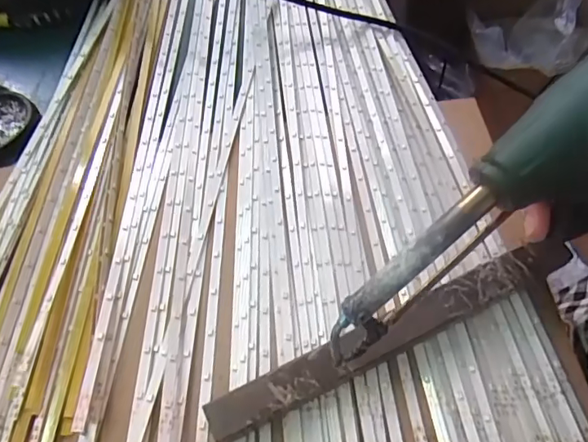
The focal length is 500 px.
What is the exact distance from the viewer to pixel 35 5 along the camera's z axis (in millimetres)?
454

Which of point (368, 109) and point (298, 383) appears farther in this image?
point (368, 109)

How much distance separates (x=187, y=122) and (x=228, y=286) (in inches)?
5.59

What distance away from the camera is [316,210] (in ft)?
1.082

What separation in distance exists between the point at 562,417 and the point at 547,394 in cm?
1.3

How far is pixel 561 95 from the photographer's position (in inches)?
8.50

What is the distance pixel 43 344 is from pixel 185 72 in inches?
9.13

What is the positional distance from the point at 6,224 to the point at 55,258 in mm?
50

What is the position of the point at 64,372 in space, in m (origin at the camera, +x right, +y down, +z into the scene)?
(-0.128, 0.085, 0.285)

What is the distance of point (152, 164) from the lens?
36.5cm

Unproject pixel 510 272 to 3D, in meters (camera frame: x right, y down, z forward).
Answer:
(0.122, 0.029, 0.278)

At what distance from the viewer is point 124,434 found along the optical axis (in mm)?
265

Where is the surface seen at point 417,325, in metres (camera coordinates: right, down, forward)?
(0.066, 0.056, 0.267)

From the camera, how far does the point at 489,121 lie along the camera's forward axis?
3.436 feet

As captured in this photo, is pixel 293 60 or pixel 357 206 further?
pixel 293 60

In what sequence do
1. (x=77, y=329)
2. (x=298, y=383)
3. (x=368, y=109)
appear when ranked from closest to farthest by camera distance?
(x=298, y=383), (x=77, y=329), (x=368, y=109)

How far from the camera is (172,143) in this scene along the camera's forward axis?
0.375 meters

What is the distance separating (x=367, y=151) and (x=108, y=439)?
23.6 centimetres

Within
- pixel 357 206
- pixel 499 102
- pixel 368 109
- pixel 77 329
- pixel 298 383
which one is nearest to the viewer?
pixel 298 383

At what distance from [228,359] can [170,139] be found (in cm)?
17.6

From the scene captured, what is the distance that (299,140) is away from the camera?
0.361 m

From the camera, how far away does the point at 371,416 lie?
25.9 centimetres

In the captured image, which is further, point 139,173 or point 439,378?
point 139,173
